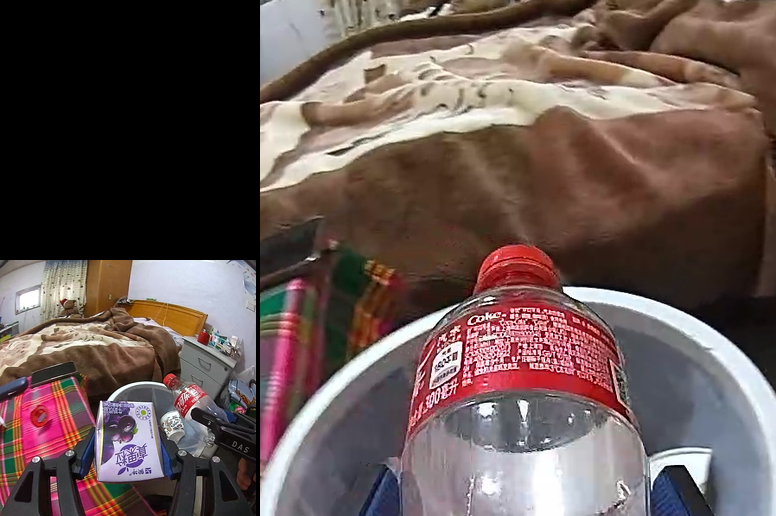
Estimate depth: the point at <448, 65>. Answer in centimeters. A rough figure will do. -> 114
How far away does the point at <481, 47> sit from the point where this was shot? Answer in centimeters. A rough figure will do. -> 124
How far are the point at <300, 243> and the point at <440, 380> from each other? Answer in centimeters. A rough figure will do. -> 35
